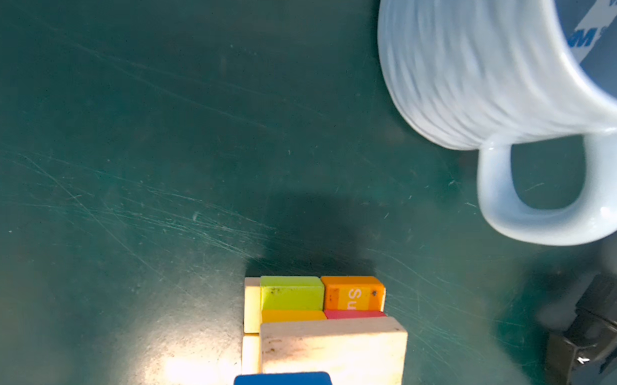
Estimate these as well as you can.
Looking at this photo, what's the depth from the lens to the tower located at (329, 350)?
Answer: 12.9 centimetres.
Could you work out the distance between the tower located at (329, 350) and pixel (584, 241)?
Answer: They're about 10.0 centimetres apart.
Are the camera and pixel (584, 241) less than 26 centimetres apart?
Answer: yes
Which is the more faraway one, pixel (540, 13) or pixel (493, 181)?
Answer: Pixel (493, 181) is farther.
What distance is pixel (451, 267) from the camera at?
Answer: Roughly 19.9 centimetres.
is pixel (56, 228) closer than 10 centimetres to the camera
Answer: no
